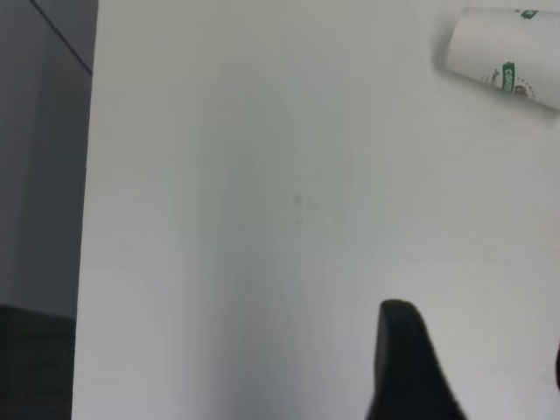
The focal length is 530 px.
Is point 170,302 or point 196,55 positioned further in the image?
point 196,55

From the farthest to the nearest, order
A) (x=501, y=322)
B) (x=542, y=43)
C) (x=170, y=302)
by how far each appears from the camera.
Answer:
1. (x=170, y=302)
2. (x=501, y=322)
3. (x=542, y=43)

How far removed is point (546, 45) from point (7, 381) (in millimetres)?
1222

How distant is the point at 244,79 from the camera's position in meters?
0.58

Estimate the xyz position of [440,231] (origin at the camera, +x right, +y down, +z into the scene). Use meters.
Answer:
(0.147, 0.014, 0.513)

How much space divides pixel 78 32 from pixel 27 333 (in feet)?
2.30

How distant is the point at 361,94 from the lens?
1.836 feet

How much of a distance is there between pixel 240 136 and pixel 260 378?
244mm

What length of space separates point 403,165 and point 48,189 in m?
0.55

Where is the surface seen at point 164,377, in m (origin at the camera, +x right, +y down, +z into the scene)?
(-0.113, 0.151, 0.505)

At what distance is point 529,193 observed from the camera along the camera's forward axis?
1.686ft

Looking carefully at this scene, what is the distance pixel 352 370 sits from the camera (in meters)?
0.49

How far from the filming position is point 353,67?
56.9 cm

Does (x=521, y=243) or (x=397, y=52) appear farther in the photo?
(x=397, y=52)

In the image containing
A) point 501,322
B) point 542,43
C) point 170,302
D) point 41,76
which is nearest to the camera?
point 542,43

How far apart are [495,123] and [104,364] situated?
0.45 meters

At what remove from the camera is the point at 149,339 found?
1.691 ft

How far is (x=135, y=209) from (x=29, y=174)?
320mm

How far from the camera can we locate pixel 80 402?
1.665 ft

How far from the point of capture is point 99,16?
24.56 inches

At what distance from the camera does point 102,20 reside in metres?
0.62

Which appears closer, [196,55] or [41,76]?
[196,55]

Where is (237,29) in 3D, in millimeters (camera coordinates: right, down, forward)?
(-53, -207, 595)
